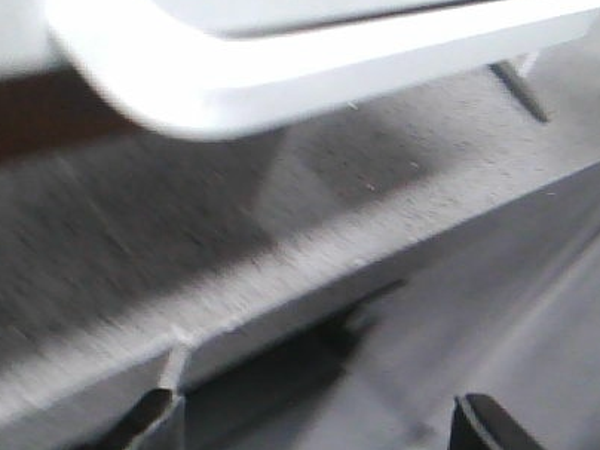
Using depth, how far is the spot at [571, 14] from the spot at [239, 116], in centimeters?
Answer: 10.9
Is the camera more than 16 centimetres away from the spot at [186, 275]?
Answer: yep
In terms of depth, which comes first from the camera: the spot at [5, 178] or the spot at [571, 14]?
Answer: spot at [571, 14]
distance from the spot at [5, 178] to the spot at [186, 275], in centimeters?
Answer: 7.9
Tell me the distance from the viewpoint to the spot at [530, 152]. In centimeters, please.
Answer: 45.7
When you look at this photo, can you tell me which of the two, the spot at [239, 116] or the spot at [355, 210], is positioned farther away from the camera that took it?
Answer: spot at [355, 210]
